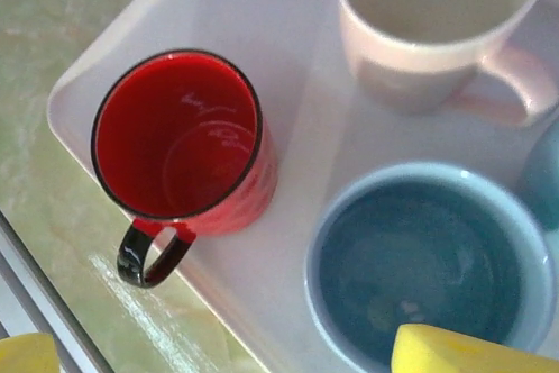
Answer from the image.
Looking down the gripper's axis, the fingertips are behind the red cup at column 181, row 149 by 20 cm.
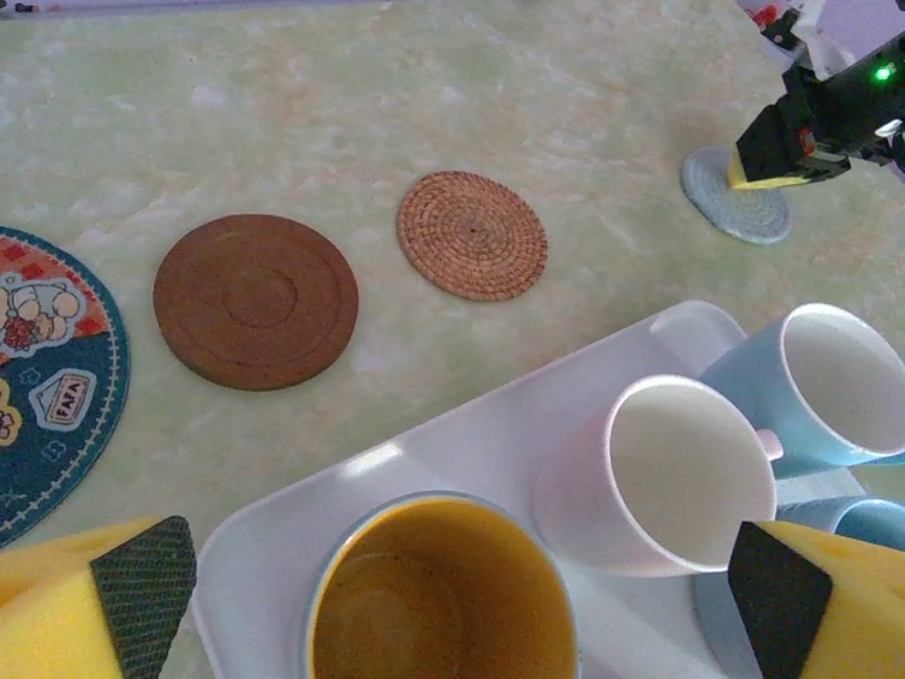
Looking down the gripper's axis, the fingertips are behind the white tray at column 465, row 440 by 18 cm.
